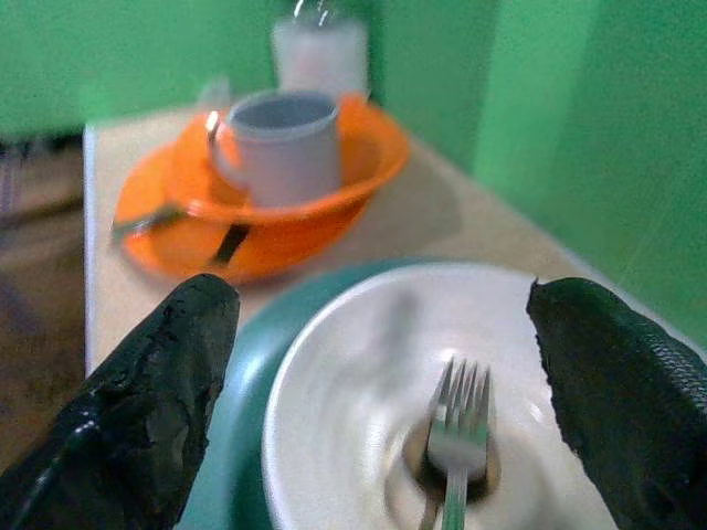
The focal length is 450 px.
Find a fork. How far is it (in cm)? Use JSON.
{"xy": [457, 442], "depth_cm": 18.6}
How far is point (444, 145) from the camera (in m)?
0.398
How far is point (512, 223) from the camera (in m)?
0.333
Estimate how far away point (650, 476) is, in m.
0.064
